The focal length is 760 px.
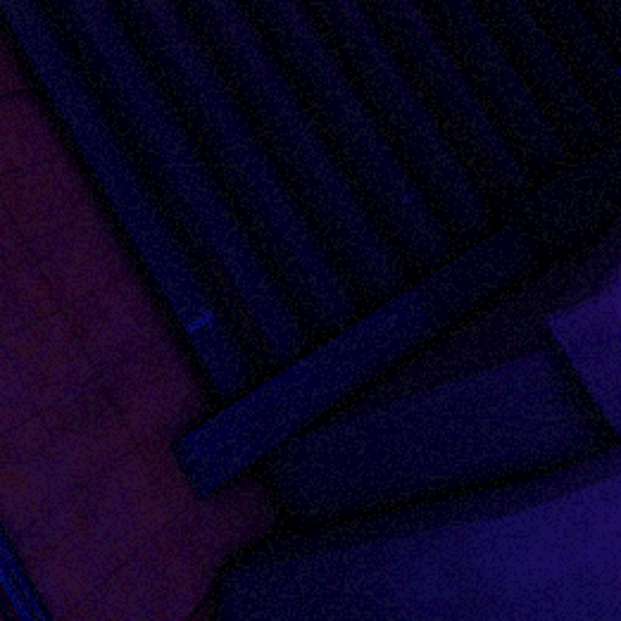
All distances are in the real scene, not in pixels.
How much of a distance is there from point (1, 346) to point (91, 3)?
3.96 m

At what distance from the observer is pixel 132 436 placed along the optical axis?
6.93 m

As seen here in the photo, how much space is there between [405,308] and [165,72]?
363 centimetres

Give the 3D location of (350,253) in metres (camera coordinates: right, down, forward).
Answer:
(0.40, -0.68, 8.46)

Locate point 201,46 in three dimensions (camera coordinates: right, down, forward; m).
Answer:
(-1.26, -3.03, 8.25)

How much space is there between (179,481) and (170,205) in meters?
2.77

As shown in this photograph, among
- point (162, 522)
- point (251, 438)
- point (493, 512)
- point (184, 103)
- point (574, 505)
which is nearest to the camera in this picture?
point (574, 505)

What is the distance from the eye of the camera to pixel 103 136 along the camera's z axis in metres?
7.70

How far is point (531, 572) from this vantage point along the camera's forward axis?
506 cm

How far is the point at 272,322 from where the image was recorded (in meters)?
8.03

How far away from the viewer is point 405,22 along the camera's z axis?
8.95 meters

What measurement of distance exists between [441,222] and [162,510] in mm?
4492

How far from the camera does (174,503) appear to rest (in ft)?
23.1

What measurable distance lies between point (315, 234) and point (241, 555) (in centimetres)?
335

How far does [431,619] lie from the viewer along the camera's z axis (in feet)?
18.5

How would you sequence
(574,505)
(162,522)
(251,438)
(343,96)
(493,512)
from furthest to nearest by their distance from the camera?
(343,96), (251,438), (162,522), (493,512), (574,505)

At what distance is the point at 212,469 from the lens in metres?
7.31

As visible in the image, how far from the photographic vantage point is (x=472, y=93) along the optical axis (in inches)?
365

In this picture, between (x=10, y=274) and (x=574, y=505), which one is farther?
(x=10, y=274)

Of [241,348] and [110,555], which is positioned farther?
[241,348]

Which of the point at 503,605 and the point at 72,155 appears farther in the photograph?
the point at 72,155

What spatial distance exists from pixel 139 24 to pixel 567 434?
5814 millimetres

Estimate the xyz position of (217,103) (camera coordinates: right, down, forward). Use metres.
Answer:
(-1.04, -2.31, 8.09)
